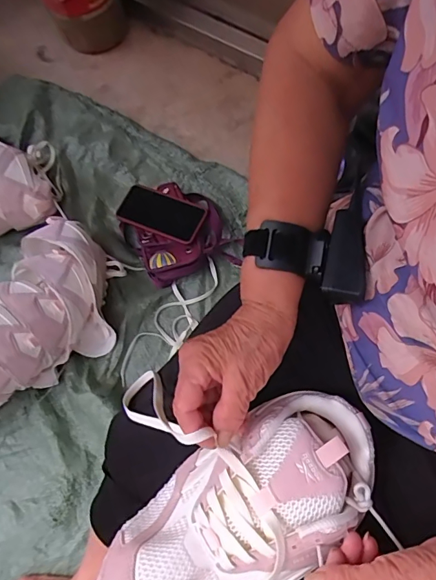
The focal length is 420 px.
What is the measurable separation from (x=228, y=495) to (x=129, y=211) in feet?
2.108

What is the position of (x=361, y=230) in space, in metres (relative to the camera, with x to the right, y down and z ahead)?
(0.117, -0.046, 0.329)

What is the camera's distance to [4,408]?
2.511ft

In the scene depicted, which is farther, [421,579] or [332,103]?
[332,103]

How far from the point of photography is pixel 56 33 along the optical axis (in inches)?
42.29

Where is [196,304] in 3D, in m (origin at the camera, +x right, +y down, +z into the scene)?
(-0.032, 0.031, 0.805)

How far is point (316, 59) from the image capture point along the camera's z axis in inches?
11.63

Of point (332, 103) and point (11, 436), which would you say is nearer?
point (332, 103)

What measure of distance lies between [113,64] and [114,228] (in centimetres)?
43.5

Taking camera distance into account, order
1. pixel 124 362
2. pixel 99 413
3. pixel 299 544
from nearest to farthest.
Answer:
pixel 299 544
pixel 99 413
pixel 124 362

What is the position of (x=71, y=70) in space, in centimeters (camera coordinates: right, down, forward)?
(-33.1, -51.7, 112.1)

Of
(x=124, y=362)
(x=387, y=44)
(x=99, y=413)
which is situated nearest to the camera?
(x=387, y=44)

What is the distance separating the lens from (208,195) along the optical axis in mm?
884

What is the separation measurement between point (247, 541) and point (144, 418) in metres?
0.148

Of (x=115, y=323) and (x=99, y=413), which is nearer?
(x=99, y=413)

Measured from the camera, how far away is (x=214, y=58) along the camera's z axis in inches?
41.79

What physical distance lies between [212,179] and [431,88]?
0.713m

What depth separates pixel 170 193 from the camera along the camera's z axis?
2.836 feet

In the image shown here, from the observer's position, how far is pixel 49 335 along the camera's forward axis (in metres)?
0.707

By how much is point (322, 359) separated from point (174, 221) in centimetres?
51.7

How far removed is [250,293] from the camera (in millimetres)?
321

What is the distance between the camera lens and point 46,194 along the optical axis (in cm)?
85.3

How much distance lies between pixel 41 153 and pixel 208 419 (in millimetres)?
757
